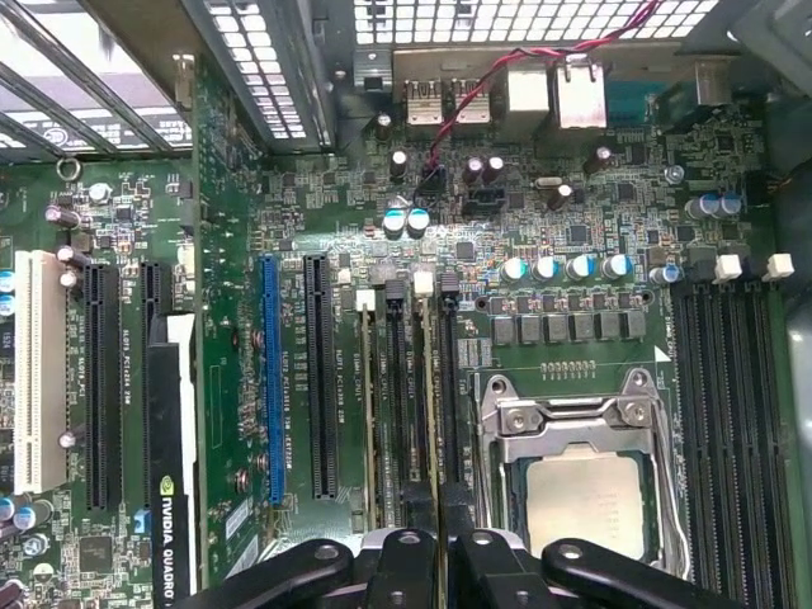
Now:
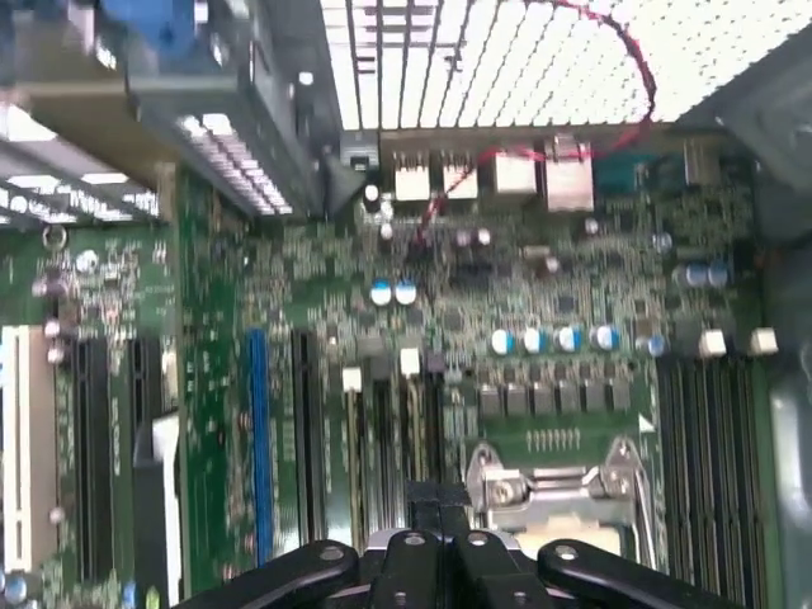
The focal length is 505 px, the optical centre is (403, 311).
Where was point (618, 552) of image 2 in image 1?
[637, 482]
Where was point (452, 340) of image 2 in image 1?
[465, 269]
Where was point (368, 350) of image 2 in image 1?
[381, 279]
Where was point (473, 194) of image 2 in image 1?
[486, 119]
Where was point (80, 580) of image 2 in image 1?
[90, 509]
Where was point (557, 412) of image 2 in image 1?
[572, 341]
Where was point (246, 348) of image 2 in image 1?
[259, 270]
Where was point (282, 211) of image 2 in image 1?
[296, 133]
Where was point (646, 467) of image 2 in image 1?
[663, 398]
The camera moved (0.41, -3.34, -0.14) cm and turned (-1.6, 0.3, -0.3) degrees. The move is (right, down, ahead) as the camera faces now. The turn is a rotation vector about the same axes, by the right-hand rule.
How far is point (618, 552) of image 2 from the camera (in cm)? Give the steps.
Same point in image 1: (637, 482)
Lens distortion: small
With the camera's turn undone = (637, 482) rotated by (1.6, -0.3, 0.3) degrees = (631, 467)
Disparity in y = 467 - 552 = -85 px
Pixels from centre = 467 - 311 = 156 px
Depth = (focal length · move down - pixels from centre · move ahead) / disparity = (505 · (-3.34) - 156 · (-0.14)) / (-85) = (-1686.7 - (-21.84)) / (-85) = -1664.86 / (-85) = 19.6 cm
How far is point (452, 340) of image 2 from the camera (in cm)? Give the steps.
Same point in image 1: (465, 269)
Lens distortion: small
With the camera's turn undone = (465, 269) rotated by (1.6, -0.3, 0.3) degrees = (463, 255)
Disparity in y = 255 - 340 = -85 px
Pixels from centre = 255 - 311 = -56 px
Depth = (focal length · move down - pixels from centre · move ahead) / disparity = (505 · (-3.34) - (-56) · (-0.14)) / (-85) = (-1686.7 - 7.84) / (-85) = -1694.54 / (-85) = 19.9 cm
